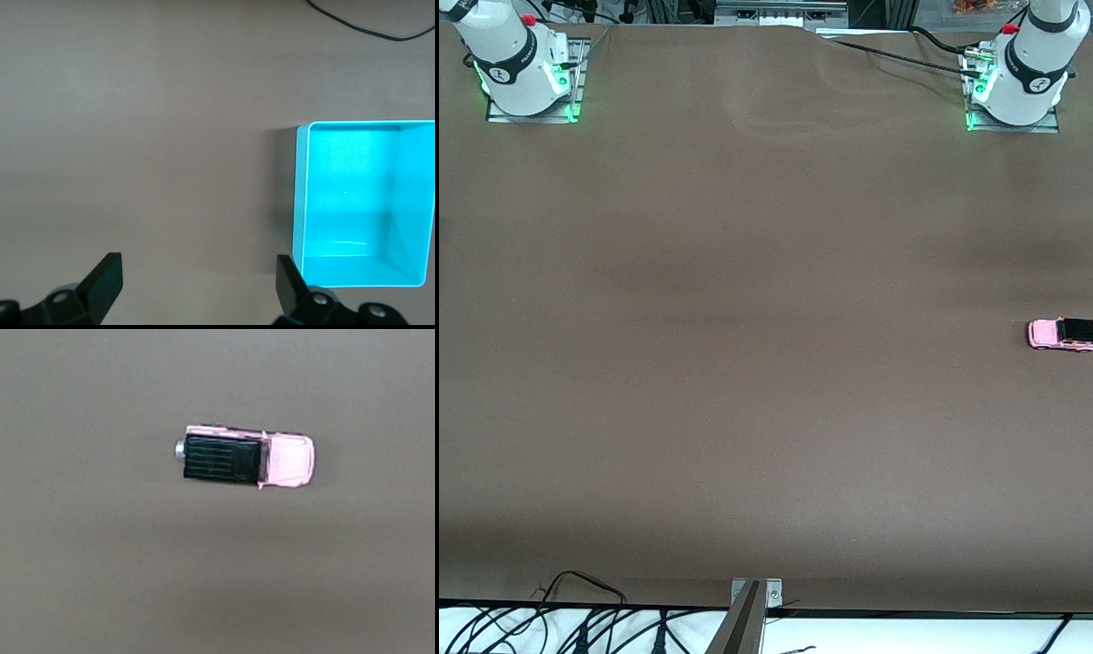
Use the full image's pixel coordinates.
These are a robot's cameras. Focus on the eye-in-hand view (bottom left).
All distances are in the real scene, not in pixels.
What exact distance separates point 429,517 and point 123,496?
1.033 feet

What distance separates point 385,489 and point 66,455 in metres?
0.32

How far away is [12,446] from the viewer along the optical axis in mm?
649

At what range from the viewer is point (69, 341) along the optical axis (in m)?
0.62

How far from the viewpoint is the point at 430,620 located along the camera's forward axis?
24.52 inches

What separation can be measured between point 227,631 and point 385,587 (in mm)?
174

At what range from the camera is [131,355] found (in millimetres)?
616

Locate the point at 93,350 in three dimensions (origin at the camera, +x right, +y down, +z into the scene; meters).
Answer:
(-0.119, -0.139, 0.620)

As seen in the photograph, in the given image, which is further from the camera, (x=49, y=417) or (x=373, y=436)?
(x=49, y=417)

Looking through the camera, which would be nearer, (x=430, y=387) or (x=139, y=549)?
(x=430, y=387)

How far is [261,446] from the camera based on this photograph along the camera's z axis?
1.887ft

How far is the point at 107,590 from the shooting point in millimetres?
665

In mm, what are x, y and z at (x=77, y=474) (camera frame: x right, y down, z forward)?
(-138, -18, 646)

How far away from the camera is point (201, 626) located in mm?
659

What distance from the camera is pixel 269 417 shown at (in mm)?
610

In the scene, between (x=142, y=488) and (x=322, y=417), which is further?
(x=142, y=488)

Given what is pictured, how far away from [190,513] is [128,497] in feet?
0.21

